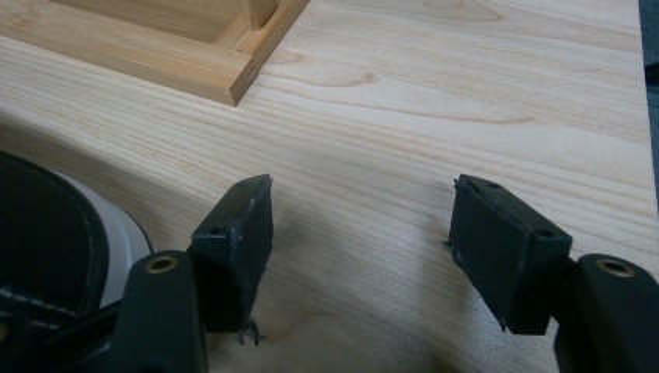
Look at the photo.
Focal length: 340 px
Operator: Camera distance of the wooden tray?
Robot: 5.5 inches
